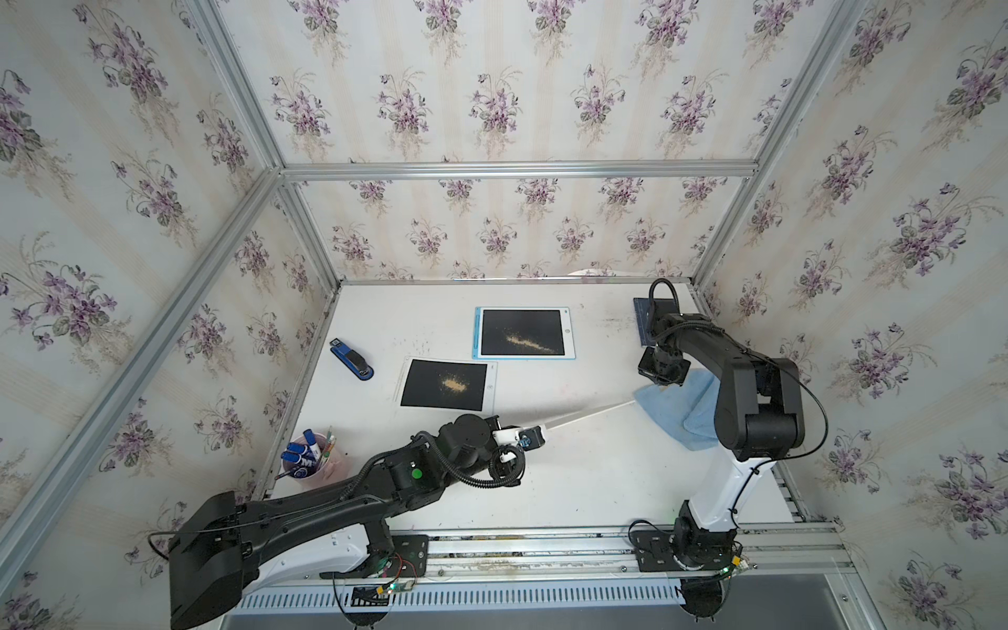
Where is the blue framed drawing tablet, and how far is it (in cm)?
(526, 333), 110.6 cm
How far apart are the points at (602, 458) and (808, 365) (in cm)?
50.6
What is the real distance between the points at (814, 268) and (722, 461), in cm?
55.0
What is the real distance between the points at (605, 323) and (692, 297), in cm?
31.7
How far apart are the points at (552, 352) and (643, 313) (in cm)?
31.7
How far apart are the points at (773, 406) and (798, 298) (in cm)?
49.2
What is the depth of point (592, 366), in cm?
103.6
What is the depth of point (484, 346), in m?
1.07
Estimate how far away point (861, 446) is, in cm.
73.8
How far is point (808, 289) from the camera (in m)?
0.86
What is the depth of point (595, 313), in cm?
115.6
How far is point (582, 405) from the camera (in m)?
0.96
